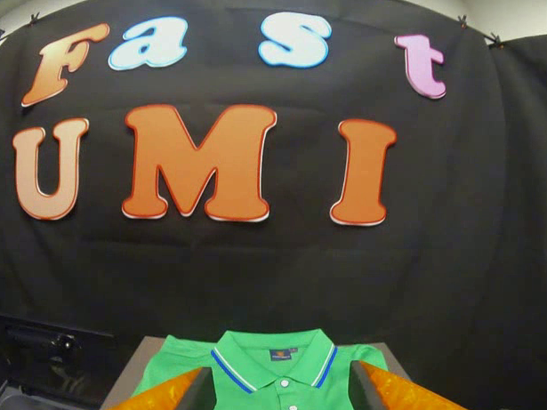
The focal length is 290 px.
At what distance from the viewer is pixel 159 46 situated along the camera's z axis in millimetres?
620

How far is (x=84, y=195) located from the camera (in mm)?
631

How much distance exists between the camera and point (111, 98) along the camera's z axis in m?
0.615

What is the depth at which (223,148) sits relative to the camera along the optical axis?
0.664 metres

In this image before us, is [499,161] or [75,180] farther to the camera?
[499,161]

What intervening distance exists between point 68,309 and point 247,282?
0.593 meters

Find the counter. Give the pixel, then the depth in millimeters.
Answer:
(134, 366), 294 millimeters

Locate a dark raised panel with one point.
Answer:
(50, 349)

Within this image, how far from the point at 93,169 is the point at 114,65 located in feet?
1.131

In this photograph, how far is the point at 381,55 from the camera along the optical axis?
0.699 metres

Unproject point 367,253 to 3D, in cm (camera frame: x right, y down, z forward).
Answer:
(25.6, 14.4, 73.8)

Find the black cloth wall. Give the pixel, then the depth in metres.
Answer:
[506, 259], 0.768 metres

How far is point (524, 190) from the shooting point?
0.716 m

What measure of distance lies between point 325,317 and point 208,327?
333 millimetres

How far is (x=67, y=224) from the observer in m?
0.637

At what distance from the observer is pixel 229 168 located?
67.1cm

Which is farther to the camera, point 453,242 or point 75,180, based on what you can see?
point 453,242

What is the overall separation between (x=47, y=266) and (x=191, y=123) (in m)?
0.639

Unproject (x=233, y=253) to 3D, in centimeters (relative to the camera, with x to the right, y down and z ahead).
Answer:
(-10.0, 13.8, 69.9)
